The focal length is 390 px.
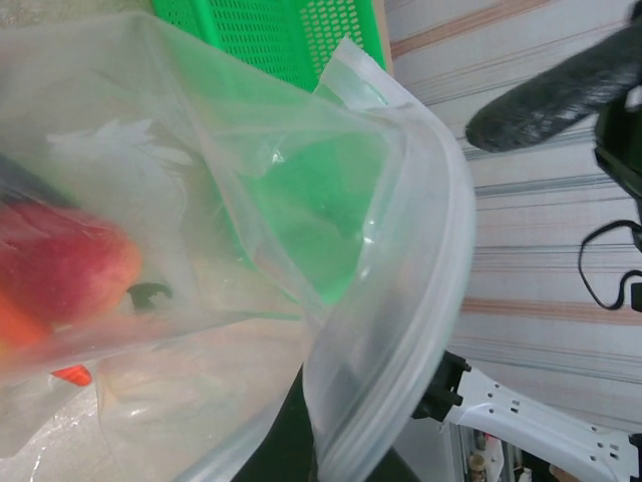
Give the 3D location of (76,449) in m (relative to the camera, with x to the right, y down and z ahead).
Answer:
(-0.181, 0.159, 0.292)

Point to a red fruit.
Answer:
[60,266]

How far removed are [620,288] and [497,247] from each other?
0.649ft

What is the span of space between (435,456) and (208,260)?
0.693 metres

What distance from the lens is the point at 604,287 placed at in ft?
2.119

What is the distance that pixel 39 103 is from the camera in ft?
0.962

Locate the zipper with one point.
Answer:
(446,251)

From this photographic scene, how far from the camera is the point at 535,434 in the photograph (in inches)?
16.50

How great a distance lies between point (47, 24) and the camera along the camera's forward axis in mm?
286

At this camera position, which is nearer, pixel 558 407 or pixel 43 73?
pixel 43 73

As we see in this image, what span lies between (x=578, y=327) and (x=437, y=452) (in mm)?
376

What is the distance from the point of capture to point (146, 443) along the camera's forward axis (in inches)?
13.23

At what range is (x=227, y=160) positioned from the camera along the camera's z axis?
36.8 cm

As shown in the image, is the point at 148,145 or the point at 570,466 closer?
the point at 148,145

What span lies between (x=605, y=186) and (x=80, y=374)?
73.5cm

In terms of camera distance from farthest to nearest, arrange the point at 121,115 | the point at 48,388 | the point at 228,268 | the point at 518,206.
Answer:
the point at 518,206 → the point at 228,268 → the point at 121,115 → the point at 48,388

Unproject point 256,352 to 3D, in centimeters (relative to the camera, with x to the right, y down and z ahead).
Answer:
(-6.6, 12.4, 42.5)

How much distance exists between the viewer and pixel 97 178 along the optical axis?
1.047ft

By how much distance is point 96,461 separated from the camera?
0.993ft
